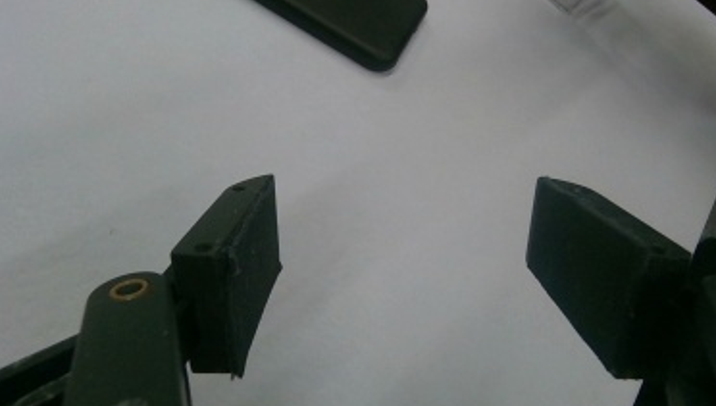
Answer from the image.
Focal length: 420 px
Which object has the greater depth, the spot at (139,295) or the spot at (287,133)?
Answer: The spot at (287,133).
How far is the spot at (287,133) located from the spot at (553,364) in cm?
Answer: 15.3 centimeters.
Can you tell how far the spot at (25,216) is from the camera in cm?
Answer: 13.6 centimeters.
